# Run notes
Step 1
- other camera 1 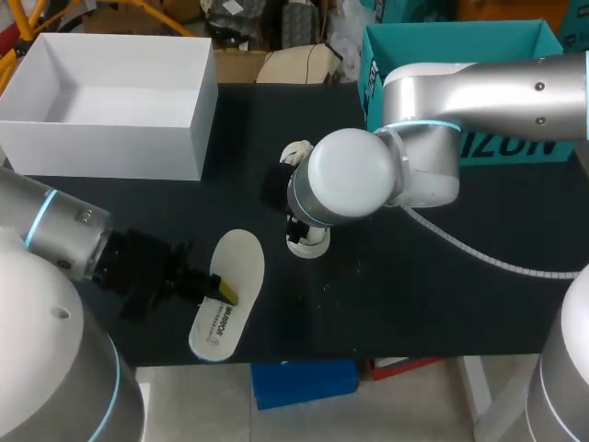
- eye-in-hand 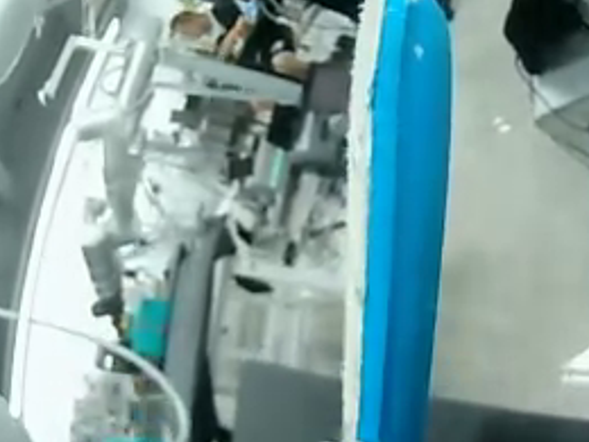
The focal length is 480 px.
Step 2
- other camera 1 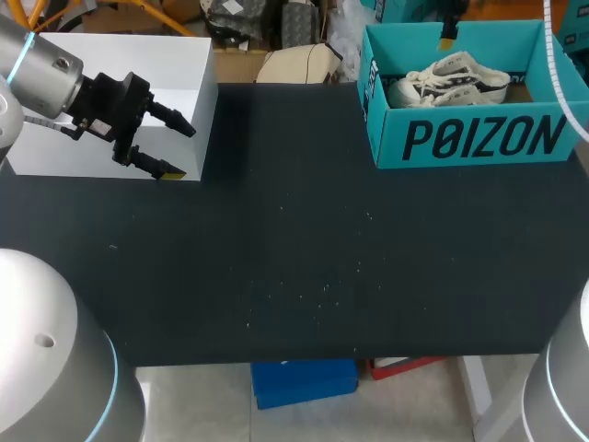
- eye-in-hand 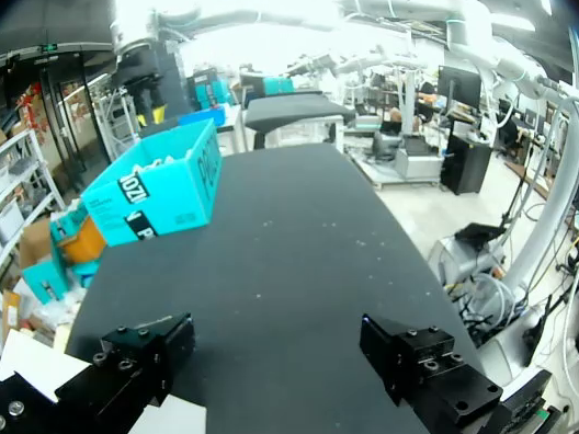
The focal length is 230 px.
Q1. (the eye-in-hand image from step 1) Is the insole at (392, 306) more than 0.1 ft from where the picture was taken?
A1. Yes.

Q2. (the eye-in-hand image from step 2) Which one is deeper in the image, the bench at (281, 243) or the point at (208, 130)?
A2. The point at (208, 130).

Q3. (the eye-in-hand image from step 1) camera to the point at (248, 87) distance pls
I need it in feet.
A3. Approximately 7.1 ft.

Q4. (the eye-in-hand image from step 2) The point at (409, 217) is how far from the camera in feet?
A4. Approximately 5.3 ft.

